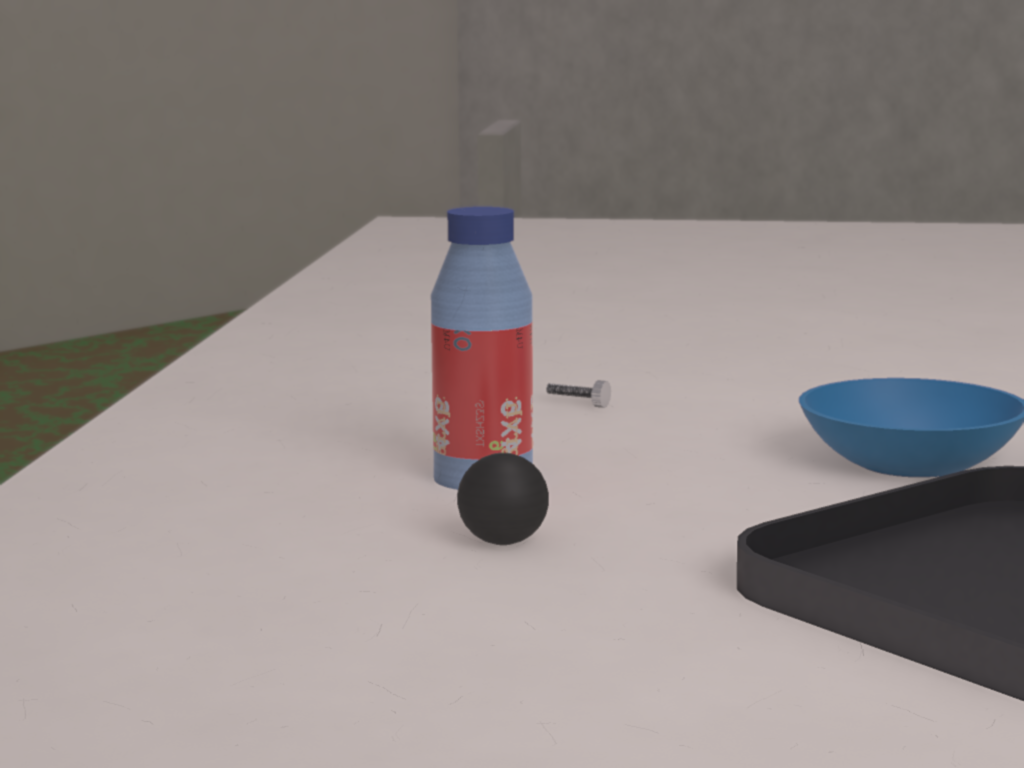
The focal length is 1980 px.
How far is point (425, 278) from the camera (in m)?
1.443
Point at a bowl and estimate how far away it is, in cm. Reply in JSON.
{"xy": [913, 412], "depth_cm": 97.1}
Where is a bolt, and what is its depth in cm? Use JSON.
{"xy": [595, 394], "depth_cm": 104.3}
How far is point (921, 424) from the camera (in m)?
0.967
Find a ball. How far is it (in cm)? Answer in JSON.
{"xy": [503, 498], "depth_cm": 79.6}
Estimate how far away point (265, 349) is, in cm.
120.2
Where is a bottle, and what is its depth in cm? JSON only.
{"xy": [480, 346], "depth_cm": 87.9}
